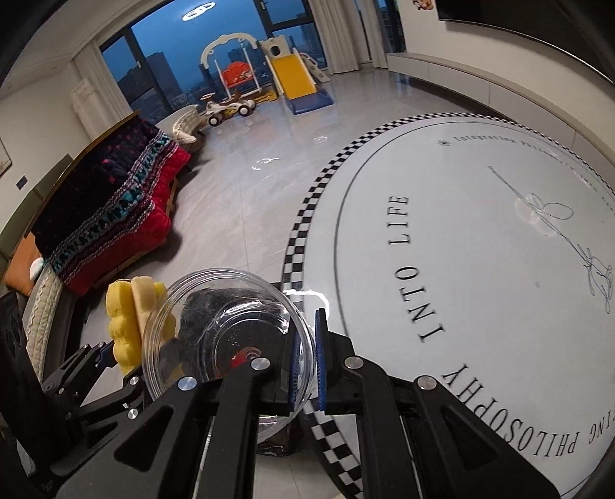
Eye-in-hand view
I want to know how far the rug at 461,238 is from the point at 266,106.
265.9cm.
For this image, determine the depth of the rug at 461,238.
22.2cm.
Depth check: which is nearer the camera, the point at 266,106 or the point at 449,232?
The point at 449,232.
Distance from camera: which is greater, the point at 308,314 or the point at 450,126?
The point at 450,126.
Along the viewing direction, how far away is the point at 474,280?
19.2cm.
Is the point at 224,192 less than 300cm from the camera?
Yes.
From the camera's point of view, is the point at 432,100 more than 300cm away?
No.
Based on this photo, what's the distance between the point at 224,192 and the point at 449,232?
122.0cm.
